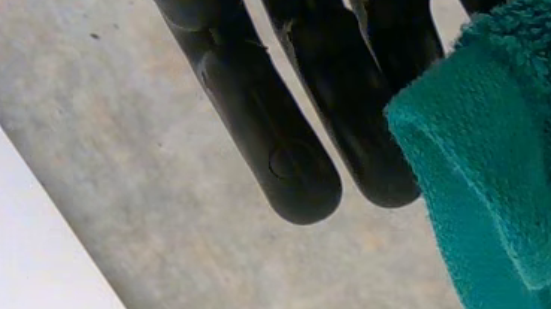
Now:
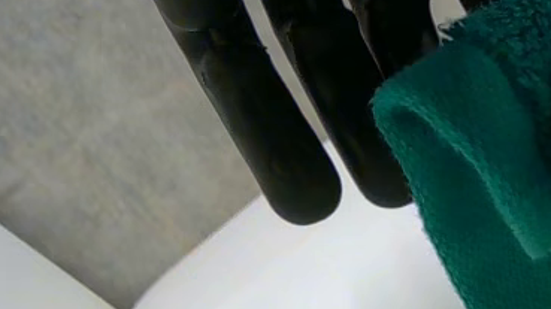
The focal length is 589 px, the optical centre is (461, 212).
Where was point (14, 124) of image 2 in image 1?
[208, 307]
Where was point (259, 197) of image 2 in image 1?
out of view
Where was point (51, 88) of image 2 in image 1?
[240, 285]
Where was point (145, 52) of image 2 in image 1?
[311, 267]
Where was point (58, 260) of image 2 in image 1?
out of view
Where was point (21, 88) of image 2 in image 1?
[221, 283]
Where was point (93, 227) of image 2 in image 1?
out of view
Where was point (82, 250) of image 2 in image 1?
out of view
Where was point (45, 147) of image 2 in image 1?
out of view
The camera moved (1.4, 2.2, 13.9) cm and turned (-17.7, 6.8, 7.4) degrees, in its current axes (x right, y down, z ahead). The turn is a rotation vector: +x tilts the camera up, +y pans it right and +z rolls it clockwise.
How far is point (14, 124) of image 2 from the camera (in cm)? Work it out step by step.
Same point in image 1: (208, 307)
Lens distortion: too large to triangulate
Depth by eye ≈ 47.2 cm
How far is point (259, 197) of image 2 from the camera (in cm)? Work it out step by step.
Same point in image 1: out of view, so can't triangulate
Depth by eye ≈ 55.2 cm
